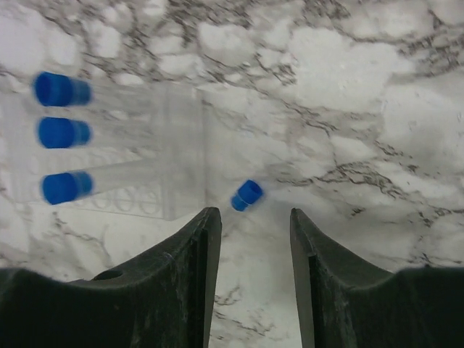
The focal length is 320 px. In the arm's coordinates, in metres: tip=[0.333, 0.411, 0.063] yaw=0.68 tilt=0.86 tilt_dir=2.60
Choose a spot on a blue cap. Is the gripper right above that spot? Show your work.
Blue cap: at (66, 186)
Where the gripper would land: (282, 202)
Offset right in the image ≈ -0.063 m
Offset up in the image ≈ 0.018 m
Image right, in the arm's axes = (cos(yaw), sin(yaw)) = (cos(0.68), sin(0.68)) = (0.778, 0.629)
Image up, in the arm's axes = (-sin(yaw), cos(yaw)) = (-0.629, 0.778)
Move = offset right · image right + offset up · image up = -0.063 · (0.778, 0.629) + 0.018 · (-0.629, 0.778) = (-0.060, -0.026) m
Goal = tip + move = (0.333, 0.411) + (-0.060, -0.026) = (0.273, 0.385) m
Length of the move = √((-0.060)² + (-0.026)²) = 0.065 m
Lined up (within 0.02 m)? 0.065 ≥ 0.02, so no
